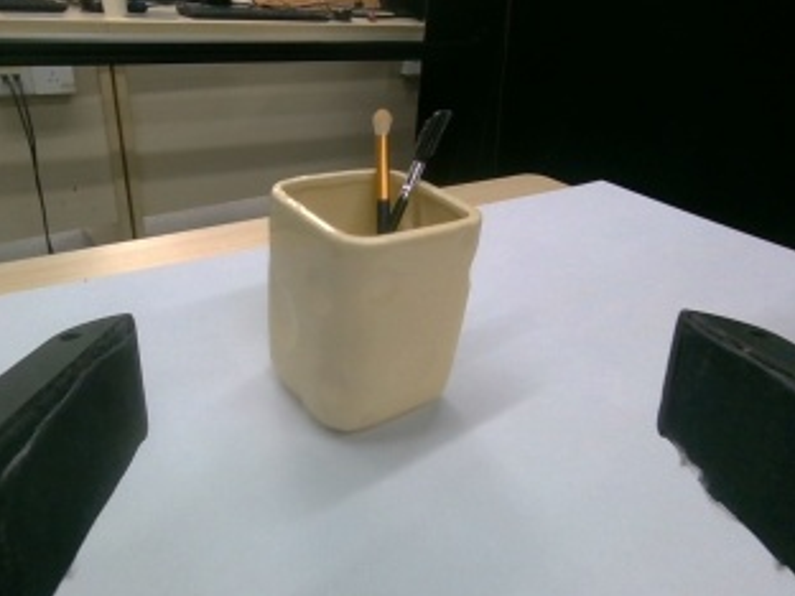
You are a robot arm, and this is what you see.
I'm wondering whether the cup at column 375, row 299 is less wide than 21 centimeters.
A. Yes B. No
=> A. Yes
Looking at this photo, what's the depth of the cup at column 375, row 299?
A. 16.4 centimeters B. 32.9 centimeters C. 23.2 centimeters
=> C. 23.2 centimeters
